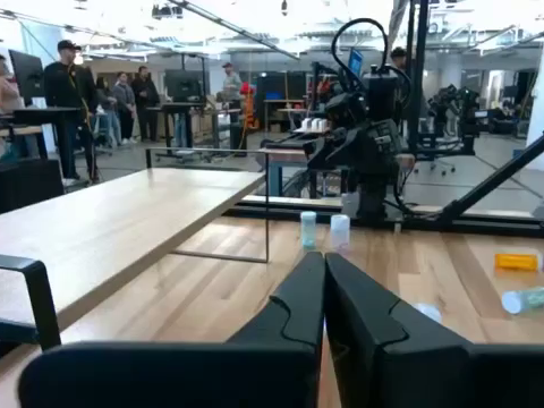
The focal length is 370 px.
Find the distance between point (x=374, y=295) and the camera. I need it in metres.
0.08 m
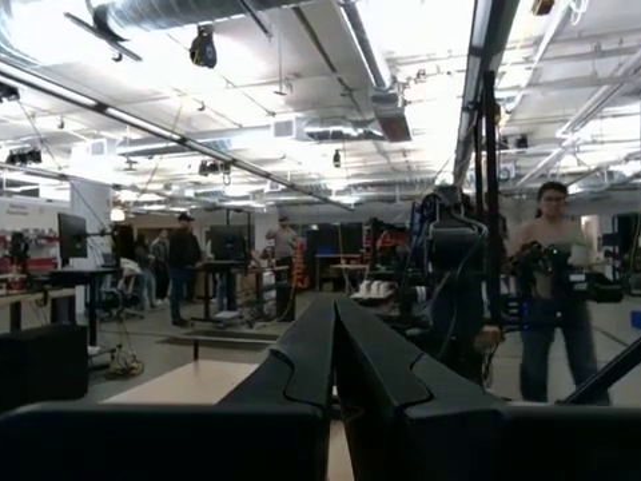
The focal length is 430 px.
Find the distance between point (x=626, y=213) and the camera. I need it in metres.
4.63 m
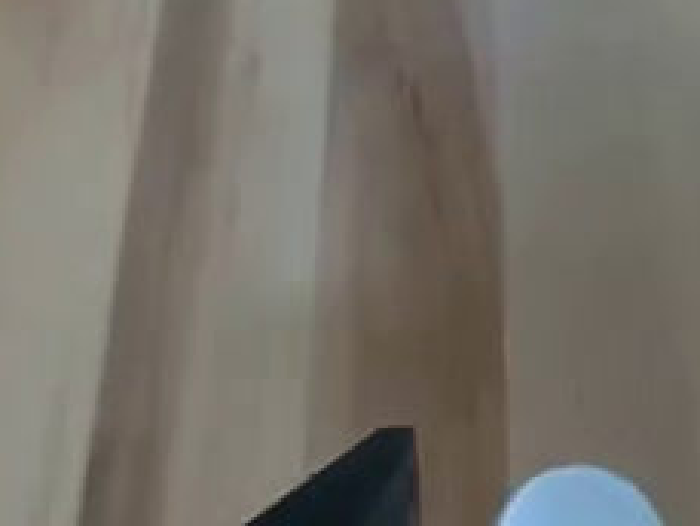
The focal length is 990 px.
Find the distance between point (x=319, y=484) and the camera. I need it in metres.
0.09 m
